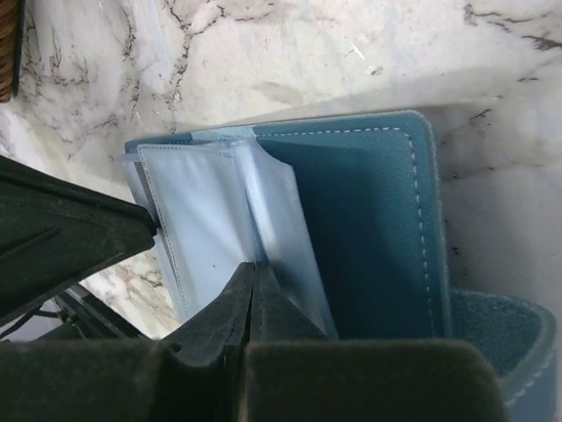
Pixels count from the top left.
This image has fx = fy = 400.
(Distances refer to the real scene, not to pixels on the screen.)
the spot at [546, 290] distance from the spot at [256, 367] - 80 millimetres
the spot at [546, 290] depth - 87 millimetres
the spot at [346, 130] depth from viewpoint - 97 millimetres
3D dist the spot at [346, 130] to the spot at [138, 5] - 100 millimetres
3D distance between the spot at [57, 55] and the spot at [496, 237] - 226 millimetres
